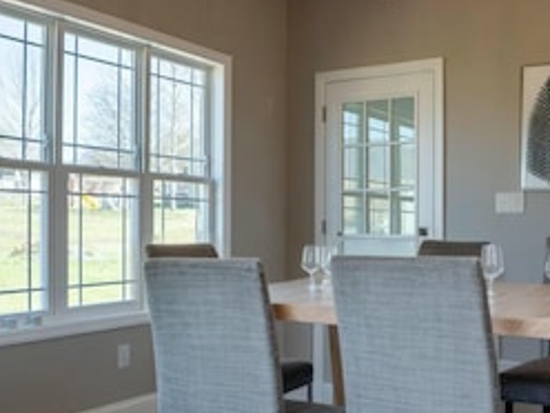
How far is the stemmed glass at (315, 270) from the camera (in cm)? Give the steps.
Opposite edges: (314, 243), (313, 290)
Physical size: about 16.6 cm
Size in the image = sqrt((314 - 313)^2 + (290 - 243)^2) = 47 px
Focal length: about 760 px
Distance = focal length * physical size / size in the image = 760 * 16.6 / 47 = 268.4 cm
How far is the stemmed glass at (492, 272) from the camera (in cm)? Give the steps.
Opposite edges: (487, 242), (494, 296)
Physical size: about 17.2 cm
Size in the image = sqrt((494 - 487)^2 + (296 - 242)^2) = 54 px
Distance = focal length * physical size / size in the image = 760 * 17.2 / 54 = 242.1 cm
